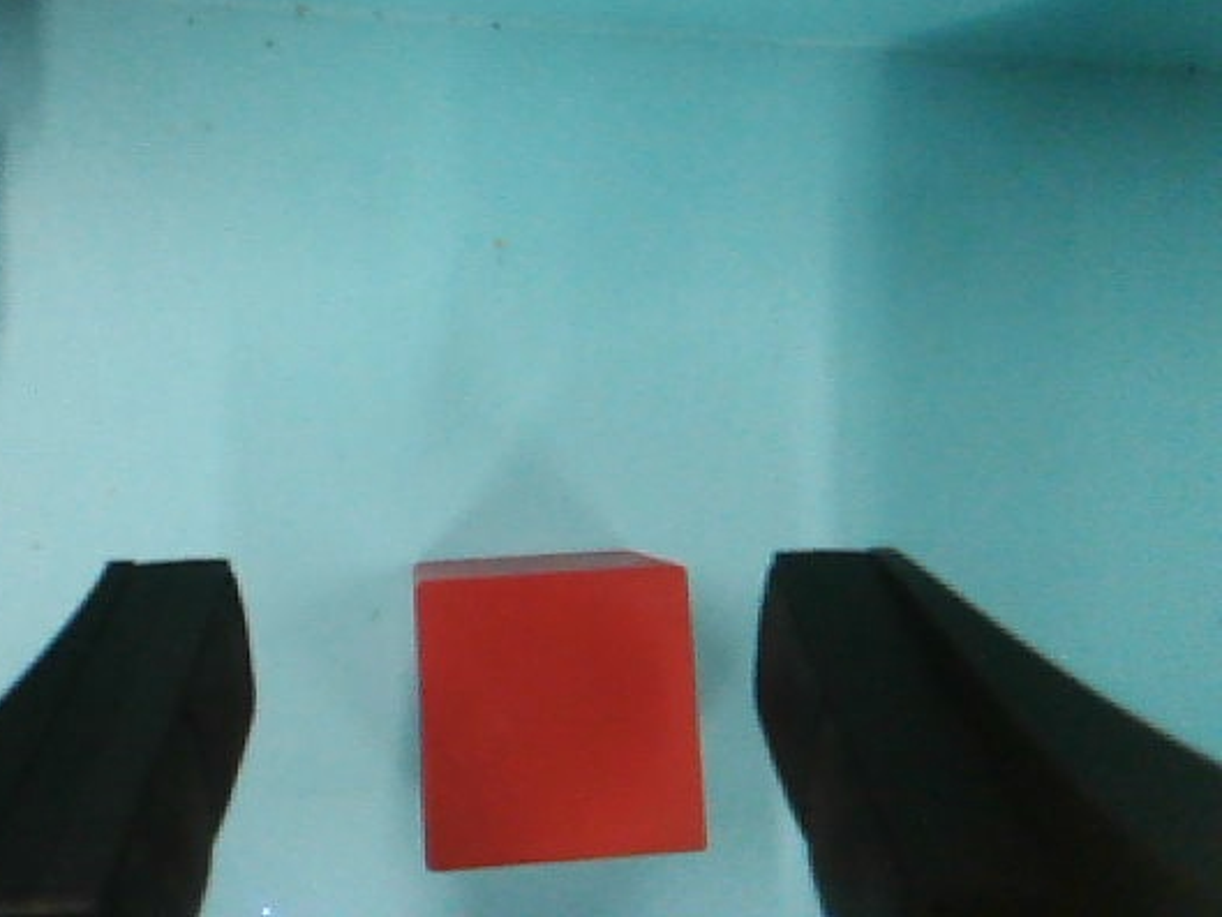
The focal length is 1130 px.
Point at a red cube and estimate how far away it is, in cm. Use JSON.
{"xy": [557, 657], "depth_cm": 14.4}
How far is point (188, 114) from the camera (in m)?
0.192
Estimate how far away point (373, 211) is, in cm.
19.2
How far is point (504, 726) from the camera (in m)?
0.143
